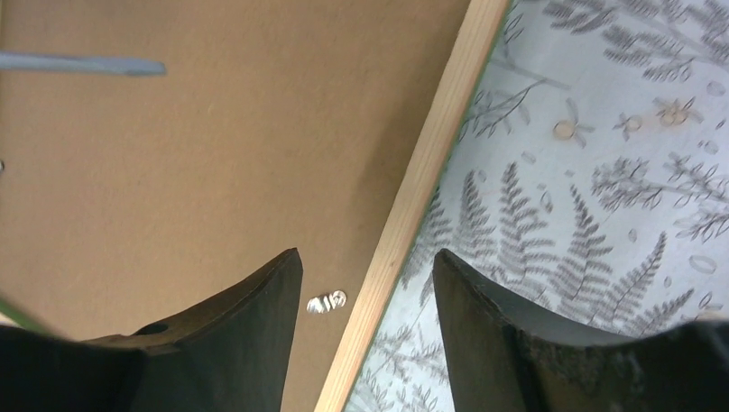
Operator: am i right that the point at column 59, row 103 is further from camera than the bench located at column 613, row 169
Robot: Yes
Operator: For this image, determine the depth of the point at column 143, row 261. Measure in meters. No need to be exact. Just the number.
Robot: 0.26
Operator: Which is further off, the point at column 677, row 86 or the point at column 321, row 378?
Robot: point at column 321, row 378
Operator: Identify the one closer to the camera: the point at column 246, row 310 or the point at column 421, row 52.
Robot: point at column 246, row 310
Operator: From where this photo was taken, how far away is the point at column 620, row 38 in meters? No need to be exact. Just the number.
Robot: 0.16
Operator: Between the point at column 143, row 261 and the bench located at column 613, row 169, what's the distance in meters? No need to be exact. Just the number.
Robot: 0.28
